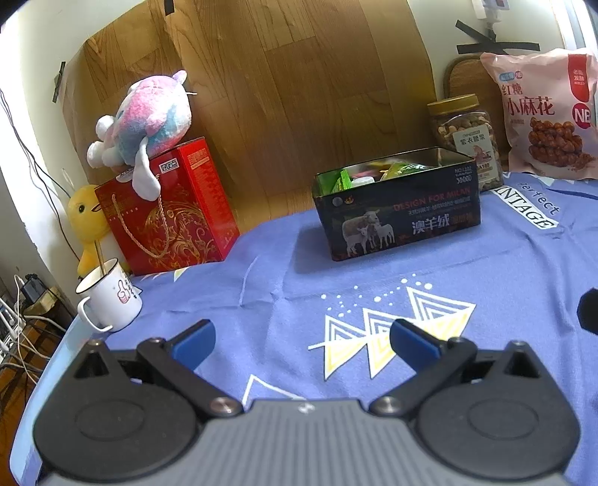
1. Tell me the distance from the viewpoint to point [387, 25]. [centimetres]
32
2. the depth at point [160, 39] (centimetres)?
34
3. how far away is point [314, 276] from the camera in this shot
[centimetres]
32
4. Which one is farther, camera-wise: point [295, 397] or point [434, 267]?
point [434, 267]
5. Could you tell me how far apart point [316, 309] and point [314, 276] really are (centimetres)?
6
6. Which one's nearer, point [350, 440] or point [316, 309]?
point [350, 440]
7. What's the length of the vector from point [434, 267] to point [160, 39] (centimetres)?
58
